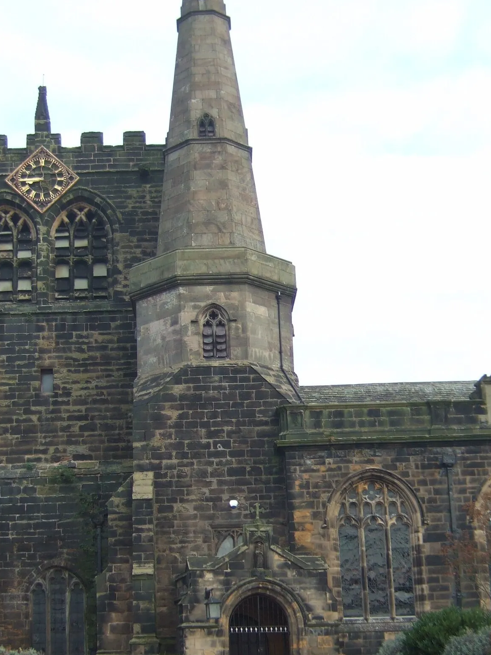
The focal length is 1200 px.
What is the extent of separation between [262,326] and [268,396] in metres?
1.96

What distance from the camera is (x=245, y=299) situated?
27.1m

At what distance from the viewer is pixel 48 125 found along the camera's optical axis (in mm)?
35448

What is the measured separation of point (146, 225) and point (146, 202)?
66 cm

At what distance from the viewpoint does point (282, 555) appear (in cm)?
2303

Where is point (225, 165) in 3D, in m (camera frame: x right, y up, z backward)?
(-0.48, 3.91, -29.26)

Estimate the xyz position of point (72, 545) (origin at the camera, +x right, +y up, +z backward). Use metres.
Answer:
(-4.07, -5.13, -28.07)

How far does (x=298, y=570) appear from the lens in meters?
22.9

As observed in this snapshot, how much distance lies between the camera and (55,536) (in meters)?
28.2

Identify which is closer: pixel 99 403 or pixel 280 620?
pixel 280 620

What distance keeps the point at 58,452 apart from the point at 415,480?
363 inches

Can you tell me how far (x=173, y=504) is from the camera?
2515cm

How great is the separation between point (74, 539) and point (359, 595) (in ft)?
23.8

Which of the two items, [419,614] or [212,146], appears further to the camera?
[212,146]

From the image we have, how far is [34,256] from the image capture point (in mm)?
31671

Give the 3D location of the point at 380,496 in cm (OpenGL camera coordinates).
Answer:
(282, -354, -2524)

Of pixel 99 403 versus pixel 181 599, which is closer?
pixel 181 599

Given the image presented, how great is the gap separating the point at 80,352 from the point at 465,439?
1039cm

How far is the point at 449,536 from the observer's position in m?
24.8

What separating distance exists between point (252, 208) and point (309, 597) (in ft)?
33.8

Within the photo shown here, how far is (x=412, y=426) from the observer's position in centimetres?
2567
